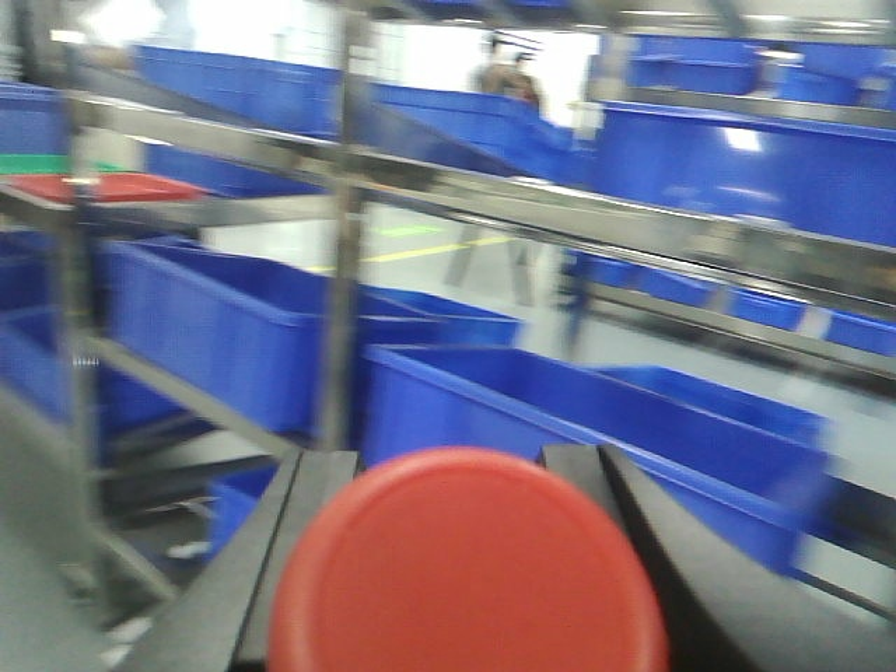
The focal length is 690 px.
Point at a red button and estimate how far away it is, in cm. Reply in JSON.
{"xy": [465, 573], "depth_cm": 7.1}
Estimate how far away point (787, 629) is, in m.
0.07
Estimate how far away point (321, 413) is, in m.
0.90
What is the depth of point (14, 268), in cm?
180.1
